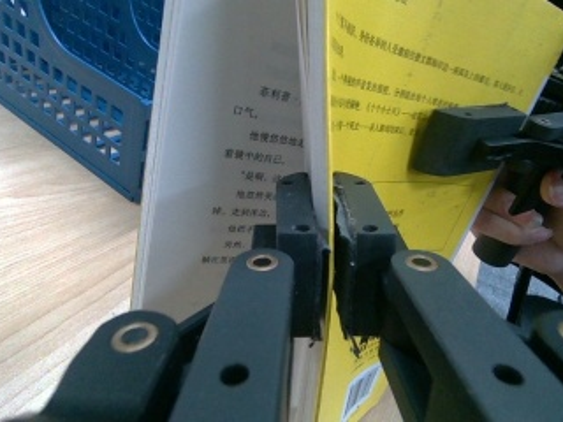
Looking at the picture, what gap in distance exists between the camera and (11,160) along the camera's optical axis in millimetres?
311

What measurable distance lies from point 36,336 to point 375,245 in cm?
21.1

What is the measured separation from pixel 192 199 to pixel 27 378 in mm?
142

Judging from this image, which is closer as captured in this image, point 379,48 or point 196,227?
point 379,48

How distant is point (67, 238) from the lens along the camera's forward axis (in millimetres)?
268

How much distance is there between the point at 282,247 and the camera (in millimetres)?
84

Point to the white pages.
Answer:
[226,132]

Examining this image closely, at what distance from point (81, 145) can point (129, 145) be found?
64 mm

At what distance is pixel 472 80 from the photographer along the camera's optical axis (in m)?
0.143

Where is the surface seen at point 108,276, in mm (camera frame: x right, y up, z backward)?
(-113, -43, -253)

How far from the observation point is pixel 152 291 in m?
0.139

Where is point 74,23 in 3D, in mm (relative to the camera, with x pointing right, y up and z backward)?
(-227, 206, -425)

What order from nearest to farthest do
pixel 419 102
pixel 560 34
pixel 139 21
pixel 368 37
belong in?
1. pixel 368 37
2. pixel 419 102
3. pixel 560 34
4. pixel 139 21

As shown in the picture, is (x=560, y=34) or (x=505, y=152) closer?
(x=505, y=152)

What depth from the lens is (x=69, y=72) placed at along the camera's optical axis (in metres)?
0.301

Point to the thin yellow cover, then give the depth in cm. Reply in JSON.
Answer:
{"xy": [424, 71], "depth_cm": 12.8}

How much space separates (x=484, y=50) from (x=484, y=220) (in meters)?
0.103

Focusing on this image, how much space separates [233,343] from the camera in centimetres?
5.7

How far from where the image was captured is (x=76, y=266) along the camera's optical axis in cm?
25.2
